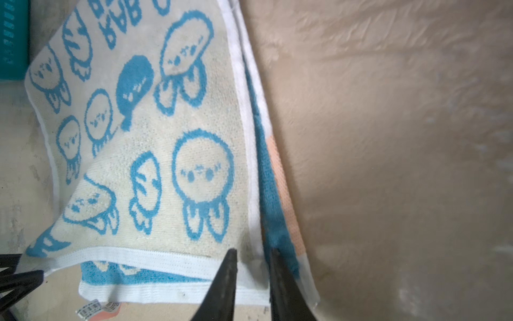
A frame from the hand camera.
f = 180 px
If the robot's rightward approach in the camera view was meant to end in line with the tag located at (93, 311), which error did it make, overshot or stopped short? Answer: overshot
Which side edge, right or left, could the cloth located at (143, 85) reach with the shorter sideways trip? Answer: left
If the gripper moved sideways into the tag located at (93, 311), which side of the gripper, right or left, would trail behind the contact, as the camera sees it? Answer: right
